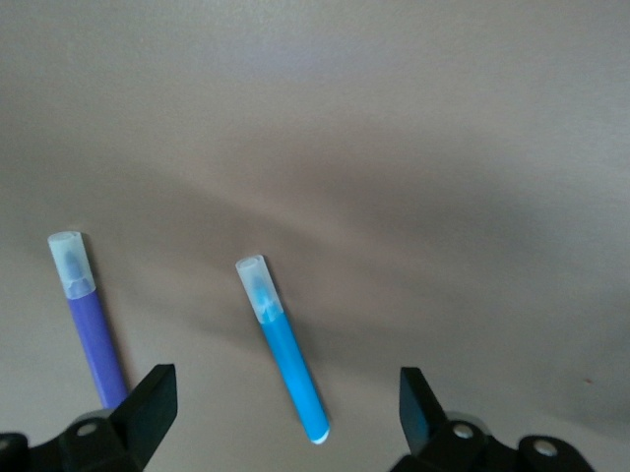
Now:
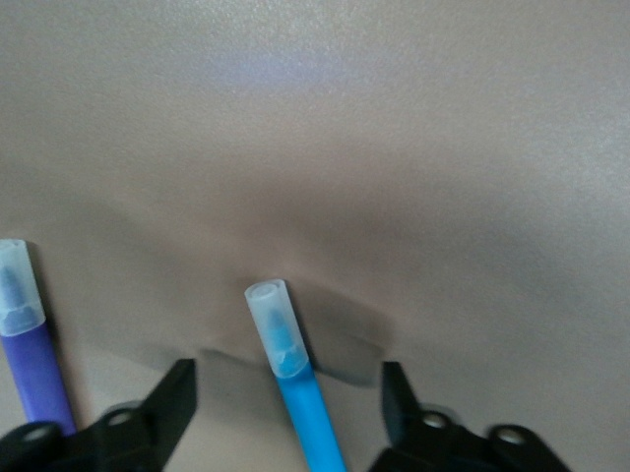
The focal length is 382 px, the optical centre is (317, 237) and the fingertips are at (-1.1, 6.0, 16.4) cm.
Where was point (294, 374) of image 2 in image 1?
[272, 320]
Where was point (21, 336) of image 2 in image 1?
[80, 299]
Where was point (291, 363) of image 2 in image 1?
[270, 313]
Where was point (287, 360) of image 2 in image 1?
[267, 311]
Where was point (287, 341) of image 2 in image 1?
[267, 298]
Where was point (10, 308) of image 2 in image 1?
[72, 279]
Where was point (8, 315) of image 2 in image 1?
[72, 284]
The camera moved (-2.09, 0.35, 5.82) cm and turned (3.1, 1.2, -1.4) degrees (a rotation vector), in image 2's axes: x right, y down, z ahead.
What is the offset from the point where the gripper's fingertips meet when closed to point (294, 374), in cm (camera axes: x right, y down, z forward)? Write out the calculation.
In image 1: (272, 320)
Lens distortion: small
Corrected for the turn = (272, 320) rotated by (-3.1, -1.2, 1.4) degrees = (261, 341)
Parallax in x = 261 − 294 = -33 px
Pixels from centre = 261 − 317 = -56 px
Depth = (focal length × move right − pixels from centre × move ahead) ÷ parallax = (382 × (-2.09) − (-56) × 5.82) ÷ (-33) = (-798.38 − (-325.92)) ÷ (-33) = -472.46 ÷ (-33) = 14.3 cm
Right of the camera = (x − centre x) × depth ÷ focal length = (294 − 317) × 14.3 ÷ 382 = -0.9 cm
Down from the camera = (y − centre y) × depth ÷ focal length = (374 − 237) × 14.3 ÷ 382 = 5.1 cm
Offset = (right, down, depth) − fingertips = (-0.9, 5.1, 14.3) − (-1.1, 6.0, 16.4) = (0.2, -0.9, -2.1) cm
If I closed now, would that point be between the fingertips? maybe
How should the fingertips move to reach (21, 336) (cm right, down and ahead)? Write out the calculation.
In image 1: (80, 299)
Lens distortion: small
Corrected for the turn = (80, 299) rotated by (-3.1, -1.2, 1.4) degrees = (65, 315)
Parallax in x = 65 − 21 = 44 px
Pixels from centre = 65 − 317 = -252 px
Depth = (focal length × move right − pixels from centre × move ahead) ÷ parallax = (382 × (-2.09) − (-252) × 5.82) ÷ 44 = (-798.38 − (-1466.64)) ÷ 44 = 668.26 ÷ 44 = 15.2 cm
Right of the camera = (x − centre x) × depth ÷ focal length = (21 − 317) × 15.2 ÷ 382 = -11.8 cm
Down from the camera = (y − centre y) × depth ÷ focal length = (336 − 237) × 15.2 ÷ 382 = 3.9 cm
Offset = (right, down, depth) − fingertips = (-11.8, 3.9, 15.2) − (-1.1, 6.0, 16.4) = (-10.7, -2.1, -1.2) cm
If I closed now, would that point be between the fingertips? no
